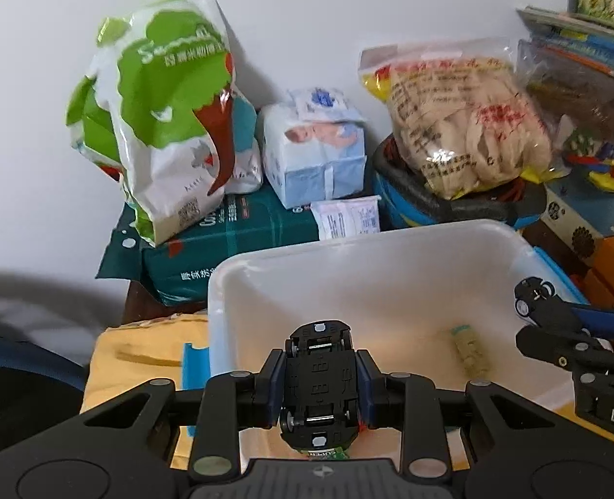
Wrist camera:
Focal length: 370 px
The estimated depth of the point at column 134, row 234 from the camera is 0.477 m.
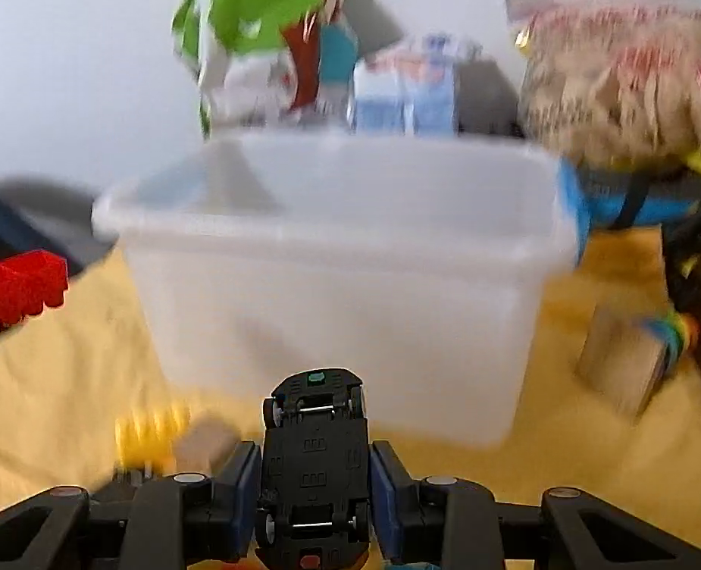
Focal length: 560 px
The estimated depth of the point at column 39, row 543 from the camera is 0.064 m.
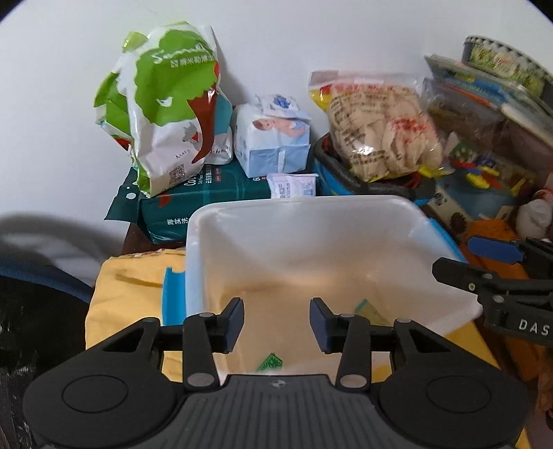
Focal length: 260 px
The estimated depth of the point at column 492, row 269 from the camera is 0.348 m.
